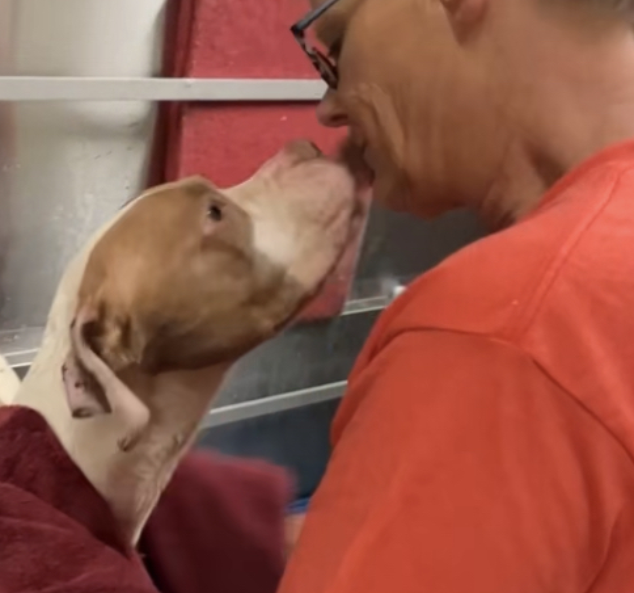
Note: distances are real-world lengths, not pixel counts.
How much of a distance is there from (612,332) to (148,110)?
0.96 meters

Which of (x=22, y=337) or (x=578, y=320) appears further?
(x=22, y=337)

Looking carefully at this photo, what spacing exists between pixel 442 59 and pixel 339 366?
1060 millimetres

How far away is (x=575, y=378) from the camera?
21.2 inches

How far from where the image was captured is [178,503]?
1054 millimetres

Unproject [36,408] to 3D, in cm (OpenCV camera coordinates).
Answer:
(-26, 11, 98)

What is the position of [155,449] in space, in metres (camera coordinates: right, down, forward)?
(-0.15, 0.14, 0.99)

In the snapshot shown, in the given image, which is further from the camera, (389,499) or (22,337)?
(22,337)

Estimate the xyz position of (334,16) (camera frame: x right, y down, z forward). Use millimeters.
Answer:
(12, -203, 778)

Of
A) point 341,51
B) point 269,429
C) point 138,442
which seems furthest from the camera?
point 269,429

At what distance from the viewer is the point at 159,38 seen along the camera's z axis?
136 cm

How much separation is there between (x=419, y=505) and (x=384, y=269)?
50.6 inches

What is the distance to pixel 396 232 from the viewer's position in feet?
5.96

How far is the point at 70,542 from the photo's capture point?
0.77 metres

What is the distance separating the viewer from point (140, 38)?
4.41 ft

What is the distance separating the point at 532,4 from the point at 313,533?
0.37 metres

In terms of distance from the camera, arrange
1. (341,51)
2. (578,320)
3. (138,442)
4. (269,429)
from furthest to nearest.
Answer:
(269,429) → (138,442) → (341,51) → (578,320)

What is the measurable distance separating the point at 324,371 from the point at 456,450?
1179mm

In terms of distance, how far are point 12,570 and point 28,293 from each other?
72cm

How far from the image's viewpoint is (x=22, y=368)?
55.8 inches

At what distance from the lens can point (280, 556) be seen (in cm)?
104

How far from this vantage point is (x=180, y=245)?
0.97m

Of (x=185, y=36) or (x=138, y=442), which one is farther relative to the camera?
(x=185, y=36)
